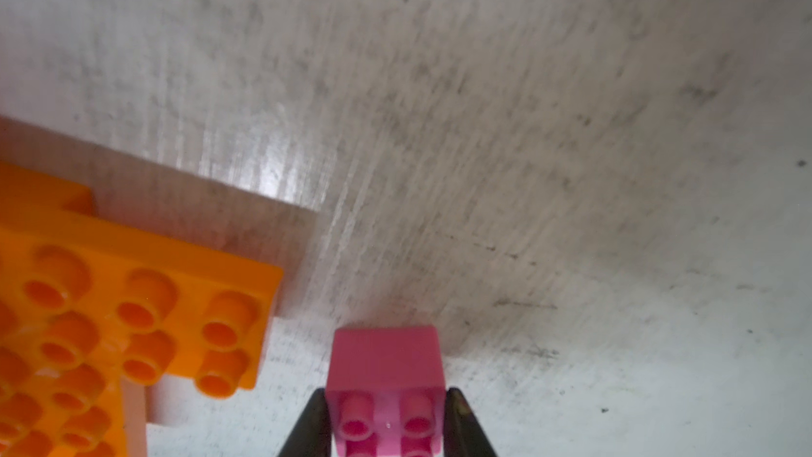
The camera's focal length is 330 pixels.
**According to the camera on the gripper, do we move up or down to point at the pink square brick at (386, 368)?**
up

